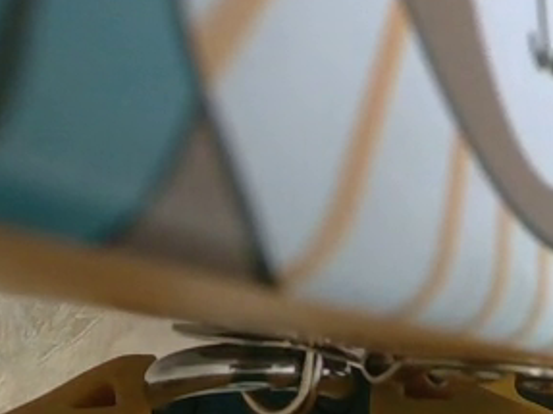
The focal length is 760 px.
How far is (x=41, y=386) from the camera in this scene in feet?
0.50

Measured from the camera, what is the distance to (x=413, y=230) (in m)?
0.05

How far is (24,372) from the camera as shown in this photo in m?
0.15

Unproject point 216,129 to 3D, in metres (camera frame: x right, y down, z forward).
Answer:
(-0.003, -0.004, 0.040)

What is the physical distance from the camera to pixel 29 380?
0.494 feet

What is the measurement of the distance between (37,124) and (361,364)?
2.36 inches

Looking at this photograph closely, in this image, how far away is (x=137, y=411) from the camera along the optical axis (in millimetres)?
80

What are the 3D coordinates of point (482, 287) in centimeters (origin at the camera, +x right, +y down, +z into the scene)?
(1.5, 0.6, 5.7)

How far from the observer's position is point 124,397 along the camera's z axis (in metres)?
0.08

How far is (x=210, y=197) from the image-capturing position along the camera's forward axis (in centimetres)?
4.0

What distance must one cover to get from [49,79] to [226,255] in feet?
0.04

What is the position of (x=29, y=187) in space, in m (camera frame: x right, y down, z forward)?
(-0.011, -0.001, 0.035)

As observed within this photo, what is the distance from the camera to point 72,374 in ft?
0.52

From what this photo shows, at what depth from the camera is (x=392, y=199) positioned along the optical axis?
0.05 metres
